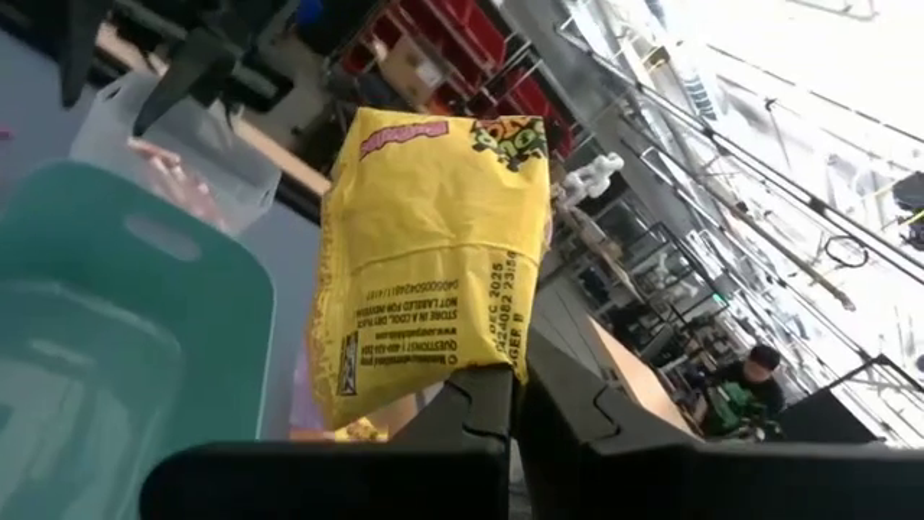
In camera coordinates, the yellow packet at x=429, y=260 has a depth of 9.3 centimetres.
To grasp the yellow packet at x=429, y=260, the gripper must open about 4.8 centimetres.
